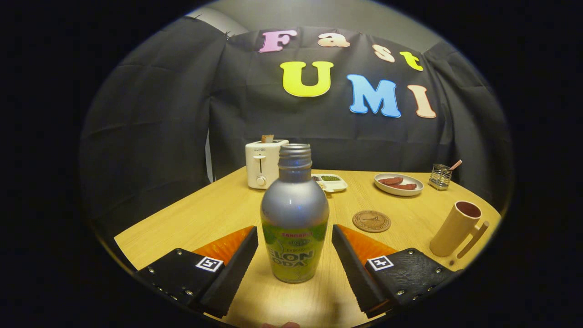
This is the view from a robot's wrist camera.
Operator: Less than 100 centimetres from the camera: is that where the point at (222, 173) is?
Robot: Yes
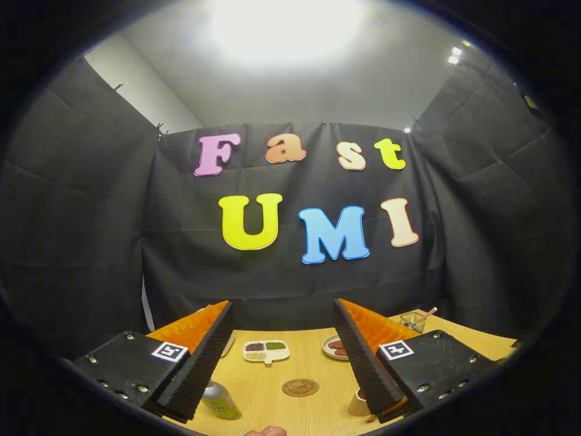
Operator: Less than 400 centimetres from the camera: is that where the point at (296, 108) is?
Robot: Yes
